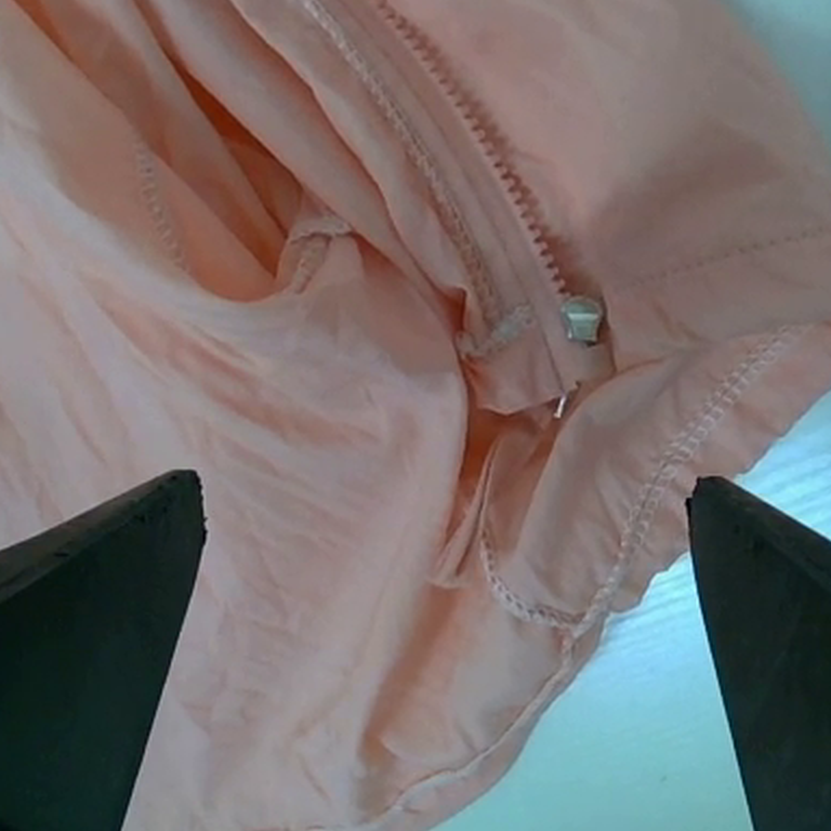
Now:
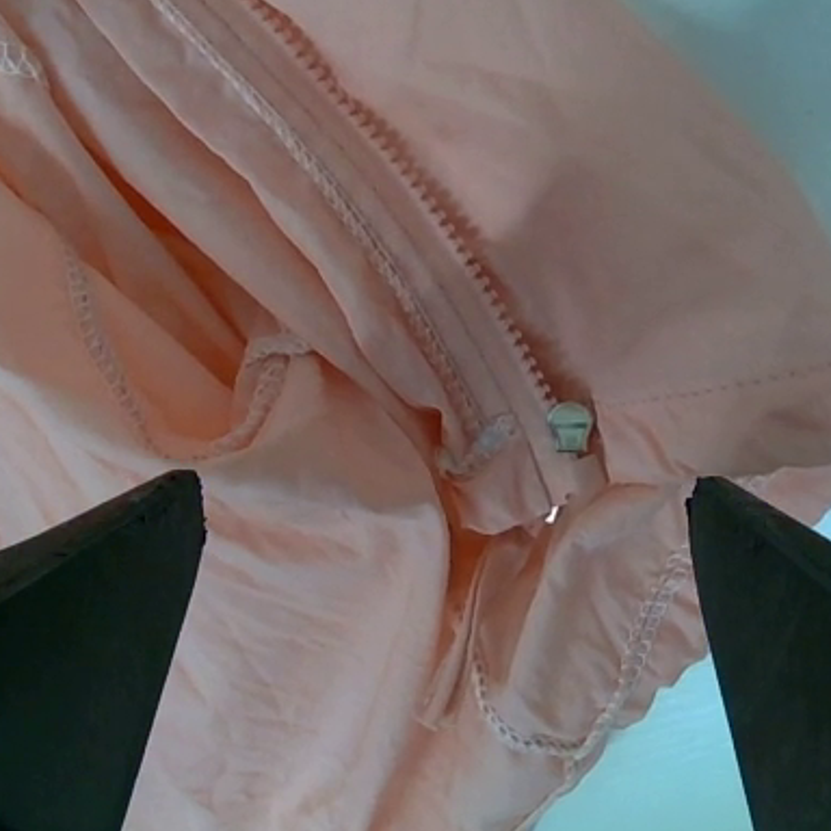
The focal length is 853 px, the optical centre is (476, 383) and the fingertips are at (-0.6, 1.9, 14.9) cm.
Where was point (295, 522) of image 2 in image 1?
[320, 406]
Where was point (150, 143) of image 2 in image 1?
[216, 37]
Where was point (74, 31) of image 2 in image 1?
out of view
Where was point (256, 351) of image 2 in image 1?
[301, 230]
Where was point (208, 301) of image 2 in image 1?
[252, 187]
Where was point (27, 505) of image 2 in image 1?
[56, 414]
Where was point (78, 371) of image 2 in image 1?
[141, 231]
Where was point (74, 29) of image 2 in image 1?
out of view
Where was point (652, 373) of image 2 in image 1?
[662, 249]
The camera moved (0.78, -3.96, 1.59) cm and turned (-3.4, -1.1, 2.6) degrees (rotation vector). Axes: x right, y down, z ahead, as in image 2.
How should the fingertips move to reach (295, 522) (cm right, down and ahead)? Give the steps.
Match in image 1: (320, 406)
Lens distortion: small
Corrected for the turn = (320, 406) rotated by (3.4, 1.1, -2.6) degrees = (337, 362)
Parallax in y = 362 − 522 = -160 px
Pixels from centre = 362 − 383 = -21 px
Depth = (focal length × move down − pixels from centre × move ahead) ÷ parallax = (853 × (-3.96) − (-21) × 1.59) ÷ (-160) = (-3377.88 − (-33.39)) ÷ (-160) = -3344.49 ÷ (-160) = 20.9 cm
Right of the camera = (x − centre x) × depth ÷ focal length = (295 − 476) × 20.9 ÷ 853 = -4.4 cm
Down from the camera = (y − centre y) × depth ÷ focal length = (522 − 383) × 20.9 ÷ 853 = 3.4 cm
From the fingertips = (right, down, depth) − fingertips = (-4.4, 3.4, 20.9) − (-0.6, 1.9, 14.9) = (-3.8, 1.5, 6.0) cm
Between the fingers? no
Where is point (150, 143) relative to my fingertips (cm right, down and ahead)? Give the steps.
Match in image 1: (216, 37)
Lens distortion: small
Corrected for the turn = (216, 37) rotated by (3.4, 1.1, -2.6) degrees = (210, -9)
Parallax in y = -9 − 143 = -152 px
Pixels from centre = -9 − 383 = -392 px
Depth = (focal length × move down − pixels from centre × move ahead) ÷ parallax = (853 × (-3.96) − (-392) × 1.59) ÷ (-152) = (-3377.88 − (-623.28)) ÷ (-152) = -2754.6 ÷ (-152) = 18.1 cm
Right of the camera = (x − centre x) × depth ÷ focal length = (150 − 476) × 18.1 ÷ 853 = -6.9 cm
Down from the camera = (y − centre y) × depth ÷ focal length = (143 − 383) × 18.1 ÷ 853 = -5.1 cm
From the fingertips = (right, down, depth) − fingertips = (-6.9, -5.1, 18.1) − (-0.6, 1.9, 14.9) = (-6.3, -7.0, 3.2) cm
Between the fingers? no
